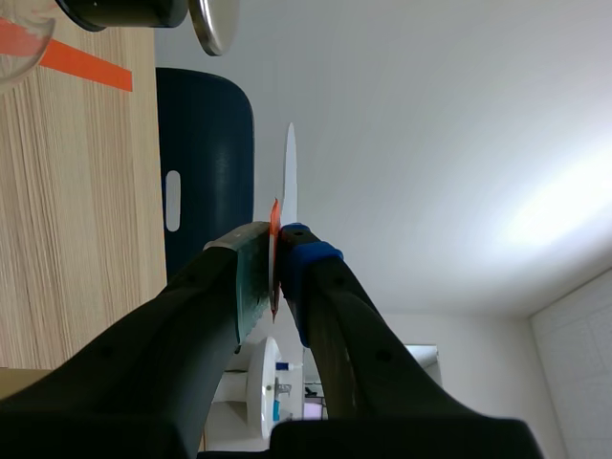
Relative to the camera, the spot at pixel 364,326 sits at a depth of 2.9 inches.
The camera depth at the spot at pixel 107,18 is 4.0 inches.
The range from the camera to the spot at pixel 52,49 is 10.9 inches.
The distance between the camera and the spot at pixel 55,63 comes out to 11.0 inches.
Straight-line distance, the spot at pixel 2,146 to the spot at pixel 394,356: 10.8 inches.
